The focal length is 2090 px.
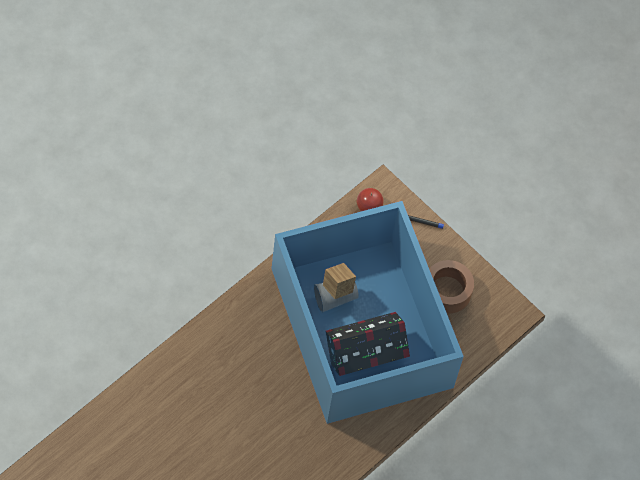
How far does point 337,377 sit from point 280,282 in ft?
0.828

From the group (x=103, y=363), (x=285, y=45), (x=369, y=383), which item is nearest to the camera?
(x=369, y=383)

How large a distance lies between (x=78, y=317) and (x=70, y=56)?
812 millimetres

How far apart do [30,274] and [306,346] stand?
119.6 cm

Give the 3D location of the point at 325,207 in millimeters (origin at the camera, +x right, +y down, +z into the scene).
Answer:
(15, -89, 5703)

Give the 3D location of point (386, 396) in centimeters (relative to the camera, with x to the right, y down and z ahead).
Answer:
(14.6, 34.3, 458.8)

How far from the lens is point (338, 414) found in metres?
4.589

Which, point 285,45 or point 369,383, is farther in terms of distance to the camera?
point 285,45

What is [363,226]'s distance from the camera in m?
4.715

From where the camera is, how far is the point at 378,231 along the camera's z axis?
15.630 ft

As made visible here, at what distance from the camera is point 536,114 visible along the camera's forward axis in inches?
231.82

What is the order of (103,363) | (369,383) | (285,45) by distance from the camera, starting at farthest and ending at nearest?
1. (285,45)
2. (103,363)
3. (369,383)

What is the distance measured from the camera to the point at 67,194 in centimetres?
566.6

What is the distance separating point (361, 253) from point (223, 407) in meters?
0.499

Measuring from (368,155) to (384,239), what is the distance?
100.4 cm

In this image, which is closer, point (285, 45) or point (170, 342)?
point (170, 342)

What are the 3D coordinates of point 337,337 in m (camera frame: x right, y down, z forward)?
(0.039, 0.215, 4.606)

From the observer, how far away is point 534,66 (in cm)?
596.3

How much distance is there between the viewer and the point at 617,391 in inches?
216.80

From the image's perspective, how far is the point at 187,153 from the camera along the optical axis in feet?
18.869

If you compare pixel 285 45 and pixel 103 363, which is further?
pixel 285 45

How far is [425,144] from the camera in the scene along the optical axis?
581.7cm

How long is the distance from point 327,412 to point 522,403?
1034 millimetres
